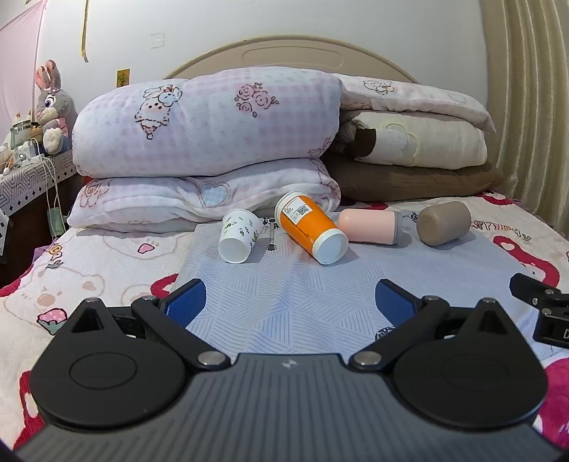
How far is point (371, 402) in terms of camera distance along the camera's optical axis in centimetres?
4.5

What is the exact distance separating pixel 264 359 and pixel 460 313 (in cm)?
7.4

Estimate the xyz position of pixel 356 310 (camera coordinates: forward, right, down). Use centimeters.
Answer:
(31.8, 8.8, 11.3)

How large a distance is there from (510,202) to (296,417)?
1.011m

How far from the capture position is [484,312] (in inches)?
2.84

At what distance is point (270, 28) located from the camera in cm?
89.8

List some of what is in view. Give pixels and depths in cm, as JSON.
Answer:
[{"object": "orange cup", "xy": [308, 227], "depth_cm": 41.8}]

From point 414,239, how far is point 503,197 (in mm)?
580

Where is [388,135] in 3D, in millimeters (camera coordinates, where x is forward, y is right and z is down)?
(618, 257, -220)

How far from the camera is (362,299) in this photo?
0.335 meters

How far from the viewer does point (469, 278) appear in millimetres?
350

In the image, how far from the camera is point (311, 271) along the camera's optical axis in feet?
1.304

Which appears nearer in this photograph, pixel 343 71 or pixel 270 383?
pixel 270 383

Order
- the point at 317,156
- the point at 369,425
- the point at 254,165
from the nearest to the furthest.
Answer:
1. the point at 369,425
2. the point at 254,165
3. the point at 317,156

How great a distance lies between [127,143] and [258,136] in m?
0.269

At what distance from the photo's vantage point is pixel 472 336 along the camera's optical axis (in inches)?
2.38

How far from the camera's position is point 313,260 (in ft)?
1.392

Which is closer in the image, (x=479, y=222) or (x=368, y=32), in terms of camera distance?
(x=479, y=222)
